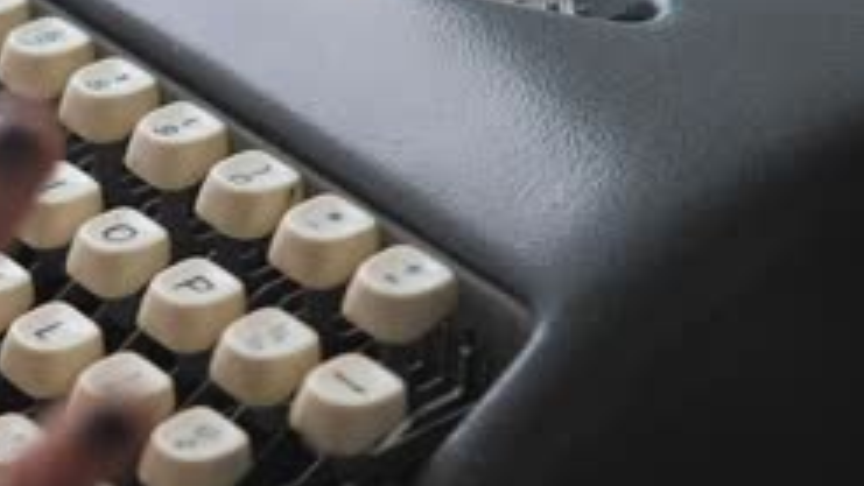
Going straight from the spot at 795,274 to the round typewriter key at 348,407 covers 6.0 centimetres.
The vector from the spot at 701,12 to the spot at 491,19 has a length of 2.9 centimetres.
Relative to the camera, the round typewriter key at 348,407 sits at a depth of 44.0 centimetres.
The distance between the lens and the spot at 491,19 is 48.5 centimetres.
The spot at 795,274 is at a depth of 44.7 centimetres.
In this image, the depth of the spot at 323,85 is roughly 48.3 centimetres.
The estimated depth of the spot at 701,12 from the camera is 47.9 centimetres.
